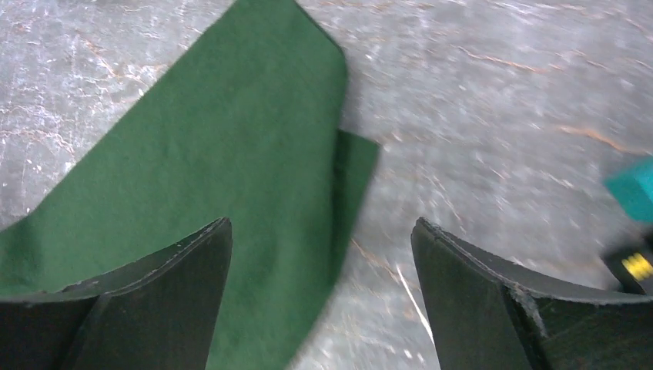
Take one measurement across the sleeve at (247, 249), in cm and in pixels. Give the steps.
Actual size ≈ 19.4 cm
Edges: (120, 119), (316, 320)
Apparent size = √((316 - 120)² + (320 - 119)²) = 281 px
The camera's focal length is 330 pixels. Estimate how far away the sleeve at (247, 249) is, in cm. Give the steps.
Depth = focal length · actual size / apparent size = 330 · 19.4 / 281 = 22.8 cm
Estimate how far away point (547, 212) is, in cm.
18.1
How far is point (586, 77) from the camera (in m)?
0.180
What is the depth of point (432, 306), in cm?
12.3
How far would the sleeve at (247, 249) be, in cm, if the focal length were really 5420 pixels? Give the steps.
Depth = focal length · actual size / apparent size = 5420 · 19.4 / 281 = 374.2 cm
